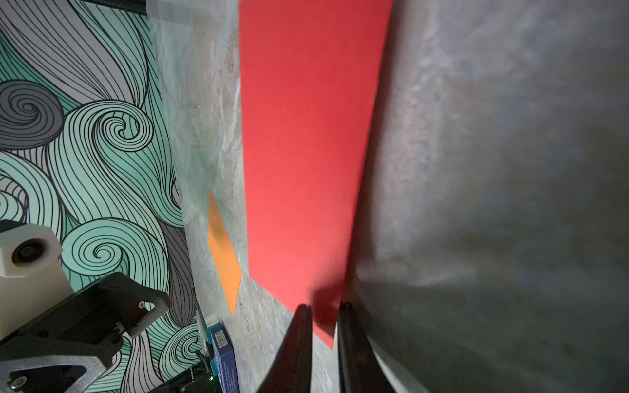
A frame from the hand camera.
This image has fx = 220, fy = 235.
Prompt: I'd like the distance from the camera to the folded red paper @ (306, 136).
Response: 8.7cm

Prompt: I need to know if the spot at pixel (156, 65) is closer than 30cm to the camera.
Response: No

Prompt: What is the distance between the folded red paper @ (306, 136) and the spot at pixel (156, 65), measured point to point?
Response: 68.3cm

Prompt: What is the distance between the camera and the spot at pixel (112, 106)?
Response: 52.6cm

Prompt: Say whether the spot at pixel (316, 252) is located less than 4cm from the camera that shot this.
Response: No

